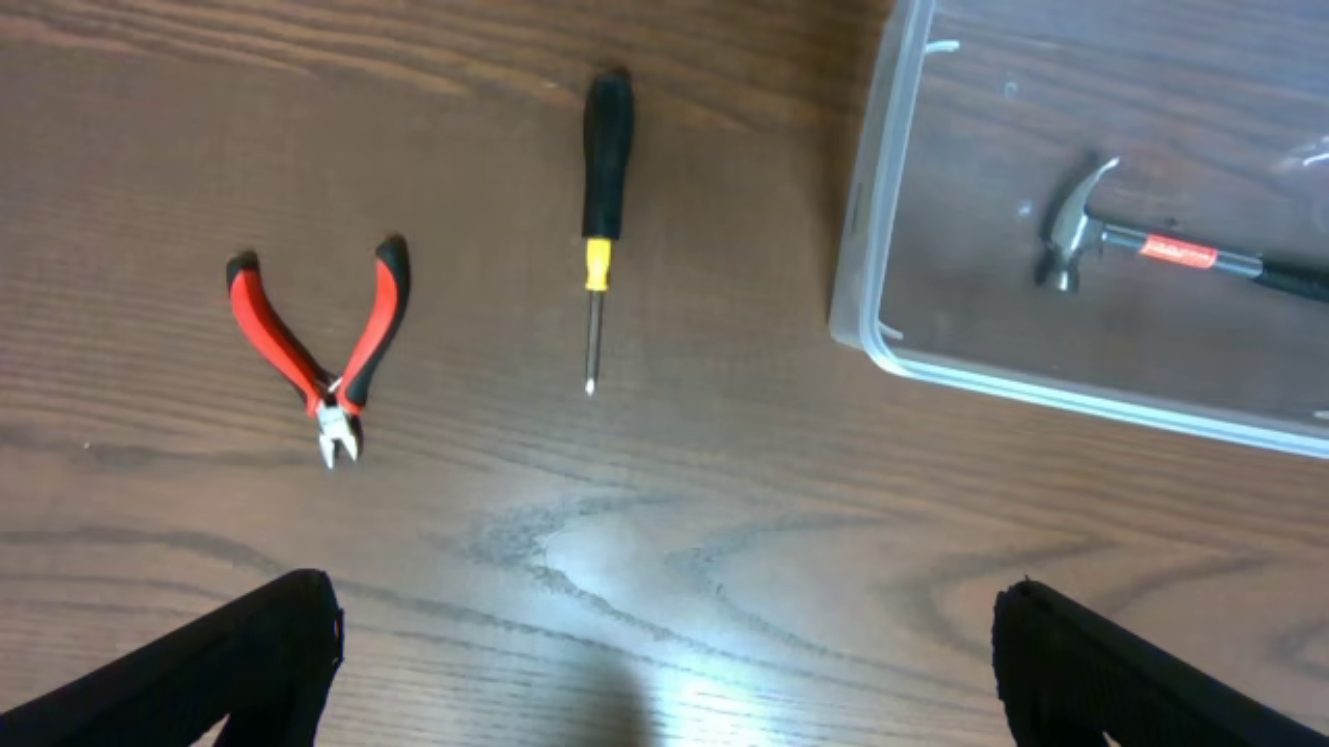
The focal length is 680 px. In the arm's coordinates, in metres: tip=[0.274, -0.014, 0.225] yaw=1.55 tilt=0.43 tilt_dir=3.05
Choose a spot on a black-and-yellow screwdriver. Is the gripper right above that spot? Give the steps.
Black-and-yellow screwdriver: at (607, 123)
Where the gripper would land: (651, 431)
Offset right in the image ≈ -0.022 m
Offset up in the image ≈ 0.147 m
Image right, in the arm's axes = (cos(yaw), sin(yaw)) = (cos(1.55), sin(1.55)) = (0.021, 1.000)
Image up, in the arm's axes = (-sin(yaw), cos(yaw)) = (-1.000, 0.021)
Move = offset right × image right + offset up × image up = -0.022 × (0.021, 1.000) + 0.147 × (-1.000, 0.021) = (-0.147, -0.019) m
Target = tip + move = (0.274, -0.014) + (-0.147, -0.019) = (0.127, -0.033) m
Distance to move = √((-0.147)² + (-0.019)²) = 0.148 m
Lined up (within 0.02 m)? 0.148 ≥ 0.02, so no
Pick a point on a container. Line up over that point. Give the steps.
Container: at (1031, 90)
Where the gripper would land: (651, 431)
Offset right in the image ≈ 0.185 m
Offset up in the image ≈ 0.169 m
Image right, in the arm's axes = (cos(yaw), sin(yaw)) = (cos(1.55), sin(1.55)) = (0.021, 1.000)
Image up, in the arm's axes = (-sin(yaw), cos(yaw)) = (-1.000, 0.021)
Move = offset right × image right + offset up × image up = 0.185 × (0.021, 1.000) + 0.169 × (-1.000, 0.021) = (-0.165, 0.189) m
Target = tip + move = (0.274, -0.014) + (-0.165, 0.189) = (0.109, 0.175) m
Distance to move = √((-0.165)² + 0.189²) = 0.251 m
Lined up before the move (within 0.02 m)? 0.251 ≥ 0.02, so no
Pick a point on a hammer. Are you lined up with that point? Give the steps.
Hammer: at (1076, 231)
Where the gripper would land: (651, 431)
Offset right in the image ≈ 0.209 m
Offset up in the image ≈ 0.100 m
Image right, in the arm's axes = (cos(yaw), sin(yaw)) = (cos(1.55), sin(1.55)) = (0.021, 1.000)
Image up, in the arm's axes = (-sin(yaw), cos(yaw)) = (-1.000, 0.021)
Move = offset right × image right + offset up × image up = 0.209 × (0.021, 1.000) + 0.100 × (-1.000, 0.021) = (-0.096, 0.211) m
Target = tip + move = (0.274, -0.014) + (-0.096, 0.211) = (0.178, 0.197) m
Distance to move = √((-0.096)² + 0.211²) = 0.232 m
Lined up (within 0.02 m)? 0.232 ≥ 0.02, so no
